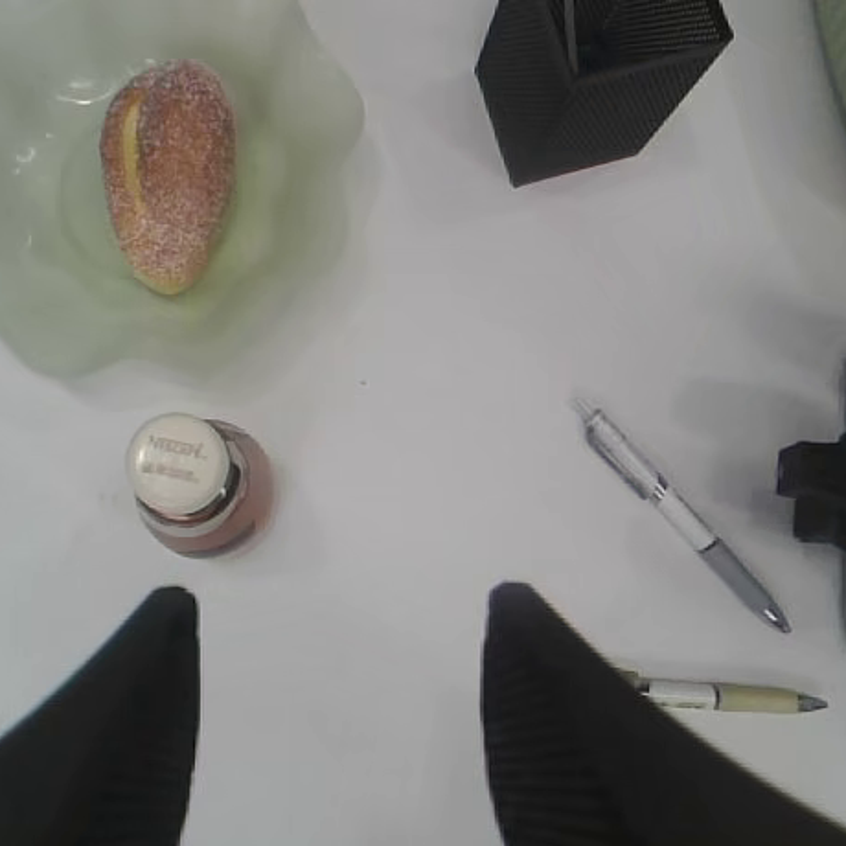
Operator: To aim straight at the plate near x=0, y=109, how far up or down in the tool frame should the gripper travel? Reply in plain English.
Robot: The plate is 5.0 centimetres up.
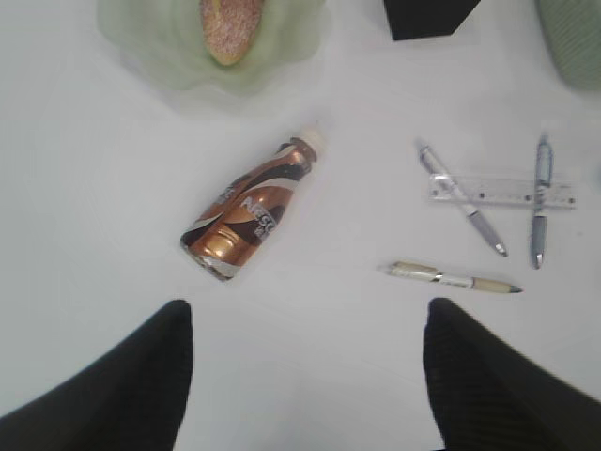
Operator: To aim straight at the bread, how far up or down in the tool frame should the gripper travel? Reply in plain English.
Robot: The bread is 8.2 centimetres up.
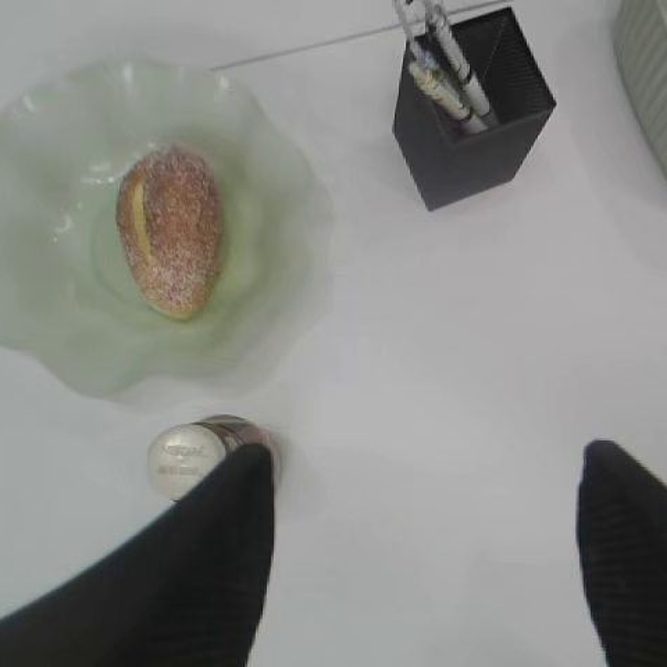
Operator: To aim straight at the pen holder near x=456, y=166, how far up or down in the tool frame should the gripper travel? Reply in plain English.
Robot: The pen holder is 0.2 centimetres up.
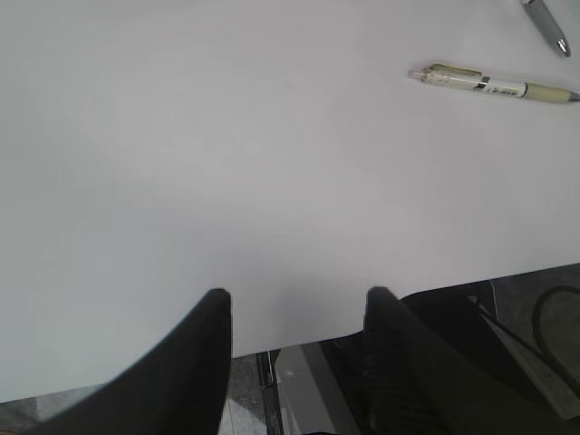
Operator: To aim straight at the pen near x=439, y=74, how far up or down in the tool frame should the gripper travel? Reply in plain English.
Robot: The pen near x=439, y=74 is 4.1 centimetres up.
